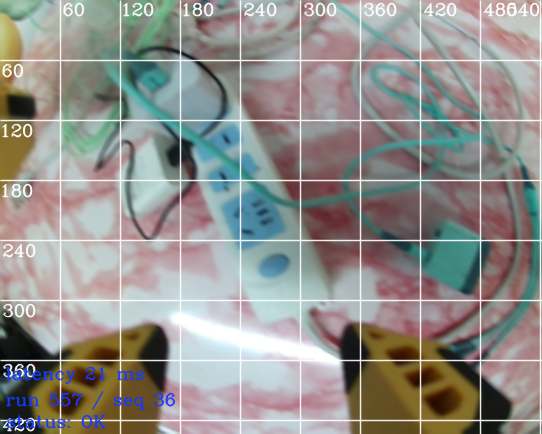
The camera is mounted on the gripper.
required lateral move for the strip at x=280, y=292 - Right
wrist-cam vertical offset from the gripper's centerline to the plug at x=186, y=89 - Up by 8 cm
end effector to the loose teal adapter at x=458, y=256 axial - 6 cm
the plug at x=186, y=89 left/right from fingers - Left by 4 cm
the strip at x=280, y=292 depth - 17 cm
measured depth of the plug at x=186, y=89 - 15 cm
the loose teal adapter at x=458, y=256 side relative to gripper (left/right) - Right
